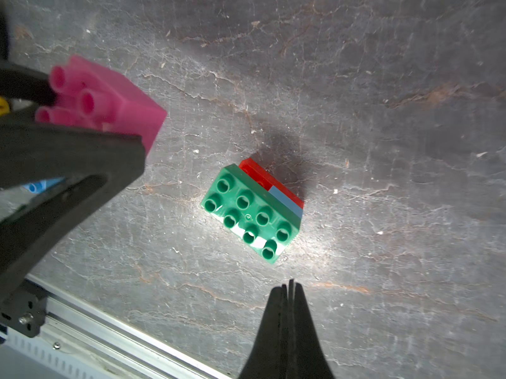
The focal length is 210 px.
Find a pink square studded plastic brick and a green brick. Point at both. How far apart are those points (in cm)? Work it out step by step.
Pink square studded plastic brick: pixel (101, 103), depth: about 7.4 cm
Green brick: pixel (238, 201), depth: about 13.8 cm
Difference across the image: about 5.0 cm
Depth difference = 13.8 - 7.4 = 6.4 cm
Distance = sqrt(difference across the image^2 + depth difference^2) = sqrt(5.0^2 + 6.4^2) = 8.1 cm
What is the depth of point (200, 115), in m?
0.19
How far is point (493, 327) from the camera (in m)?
0.19
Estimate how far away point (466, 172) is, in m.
0.17
